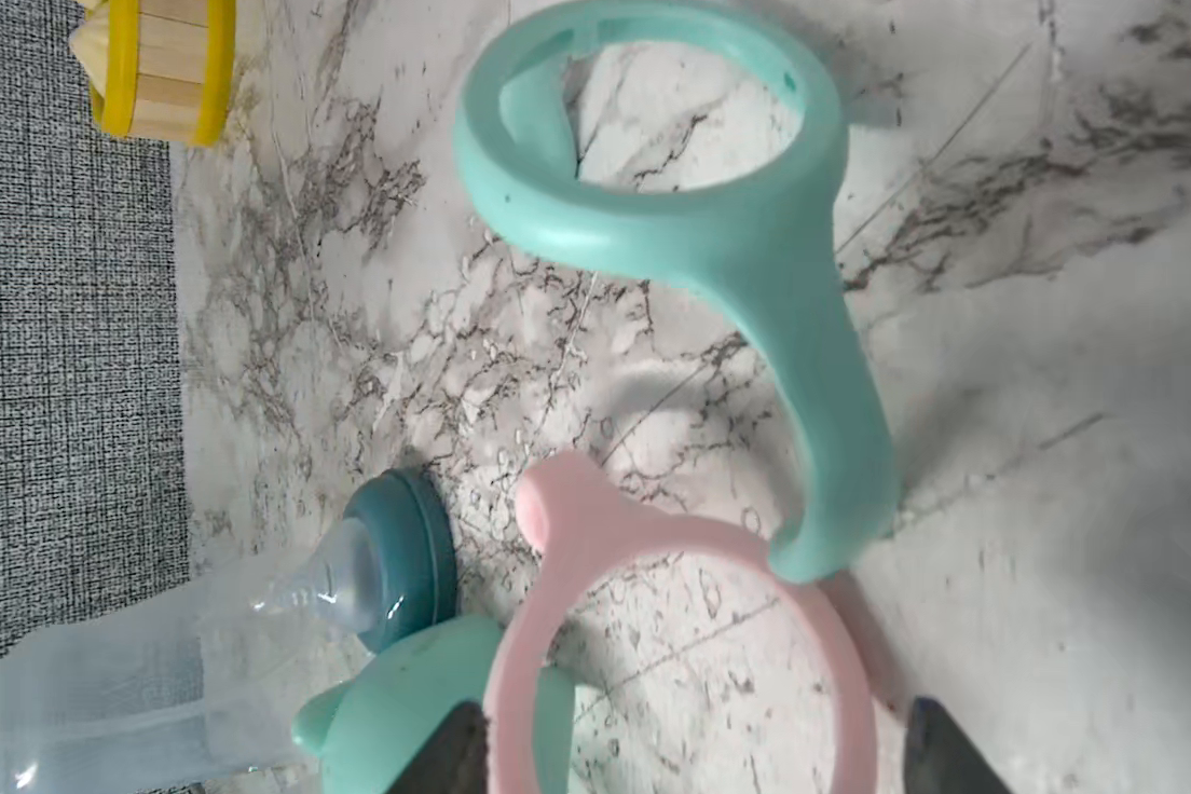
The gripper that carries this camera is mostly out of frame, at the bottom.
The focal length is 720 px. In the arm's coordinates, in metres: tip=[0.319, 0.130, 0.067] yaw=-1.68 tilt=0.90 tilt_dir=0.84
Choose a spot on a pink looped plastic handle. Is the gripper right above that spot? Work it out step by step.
Pink looped plastic handle: at (848, 742)
Going straight down, the gripper lands at: (910, 637)
Offset right in the image ≈ -0.005 m
Offset up in the image ≈ -0.016 m
Image right, in the arm's axes = (cos(yaw), sin(yaw)) = (cos(-1.68), sin(-1.68)) = (-0.109, -0.994)
Image up, in the arm's axes = (-sin(yaw), cos(yaw)) = (0.994, -0.109)
Move = offset right × image right + offset up × image up = -0.005 × (-0.109, -0.994) + (-0.016) × (0.994, -0.109) = (-0.015, 0.007) m
New position = tip + move = (0.319, 0.130) + (-0.015, 0.007) = (0.304, 0.137) m
Distance to move = √((-0.015)² + 0.007²) = 0.017 m
Lined up (within 0.02 m)? 0.017 < 0.02, so yes
